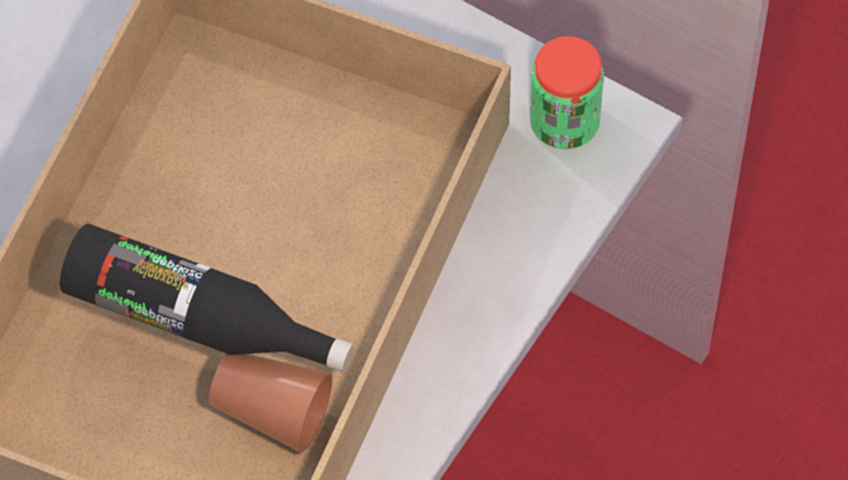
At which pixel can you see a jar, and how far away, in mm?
(566,93), 3074 mm

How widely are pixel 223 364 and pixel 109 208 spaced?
0.268 metres

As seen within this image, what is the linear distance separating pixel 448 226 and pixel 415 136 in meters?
0.161

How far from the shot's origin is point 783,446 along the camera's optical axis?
12.976 ft

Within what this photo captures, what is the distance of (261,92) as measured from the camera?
3211 millimetres

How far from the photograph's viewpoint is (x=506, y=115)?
3.160m

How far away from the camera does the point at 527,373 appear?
4010 millimetres

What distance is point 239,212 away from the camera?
314.2 centimetres

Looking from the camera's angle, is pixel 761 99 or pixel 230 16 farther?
pixel 761 99

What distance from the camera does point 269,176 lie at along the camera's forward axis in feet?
10.374

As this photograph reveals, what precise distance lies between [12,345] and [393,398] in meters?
0.401

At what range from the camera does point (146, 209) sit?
3144 mm

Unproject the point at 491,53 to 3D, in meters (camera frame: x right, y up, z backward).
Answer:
(0.074, 0.204, -3.235)

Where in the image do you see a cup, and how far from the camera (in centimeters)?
(272,397), 295.3 centimeters

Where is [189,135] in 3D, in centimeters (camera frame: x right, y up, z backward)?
(-25.3, 11.3, -318.7)

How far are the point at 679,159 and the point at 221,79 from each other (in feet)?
2.155

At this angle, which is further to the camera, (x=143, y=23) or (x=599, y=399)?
(x=599, y=399)

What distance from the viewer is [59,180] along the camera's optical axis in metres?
3.076
